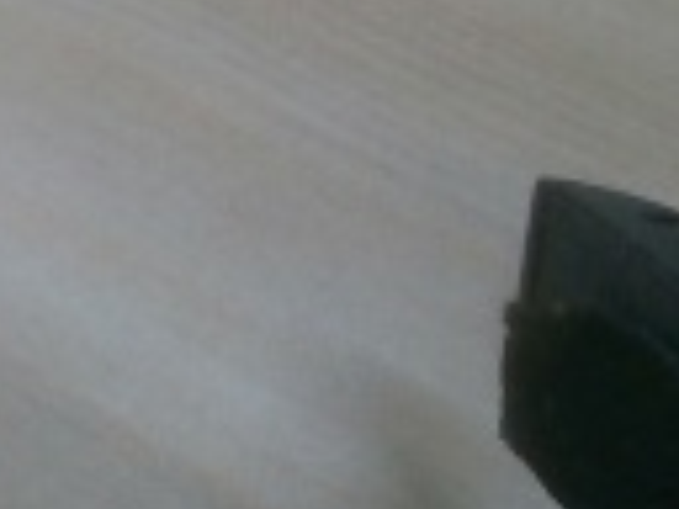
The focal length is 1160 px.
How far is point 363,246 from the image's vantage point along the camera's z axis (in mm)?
136

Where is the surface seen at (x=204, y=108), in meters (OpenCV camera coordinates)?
(-0.016, -0.017, 0.138)

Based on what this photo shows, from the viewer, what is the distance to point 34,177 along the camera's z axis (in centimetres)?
13.0

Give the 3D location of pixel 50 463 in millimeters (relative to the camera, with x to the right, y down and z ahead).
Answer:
(-30, 22, 119)

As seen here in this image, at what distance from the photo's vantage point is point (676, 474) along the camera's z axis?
0.08 m

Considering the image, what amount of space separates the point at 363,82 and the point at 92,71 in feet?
0.11

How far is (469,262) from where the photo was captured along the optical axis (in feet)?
0.45

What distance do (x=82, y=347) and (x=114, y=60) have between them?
36 mm

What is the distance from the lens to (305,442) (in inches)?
4.96

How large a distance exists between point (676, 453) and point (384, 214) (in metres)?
0.06

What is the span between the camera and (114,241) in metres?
0.13

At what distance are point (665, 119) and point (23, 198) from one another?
76 mm

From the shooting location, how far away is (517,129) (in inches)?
5.71

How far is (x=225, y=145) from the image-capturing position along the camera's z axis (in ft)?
0.45

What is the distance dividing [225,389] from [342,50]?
0.04 meters

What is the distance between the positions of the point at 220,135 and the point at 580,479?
0.06m

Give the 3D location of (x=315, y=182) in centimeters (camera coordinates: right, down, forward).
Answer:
(-0.3, -0.8, 13.7)

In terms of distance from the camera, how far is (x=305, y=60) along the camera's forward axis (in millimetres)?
143
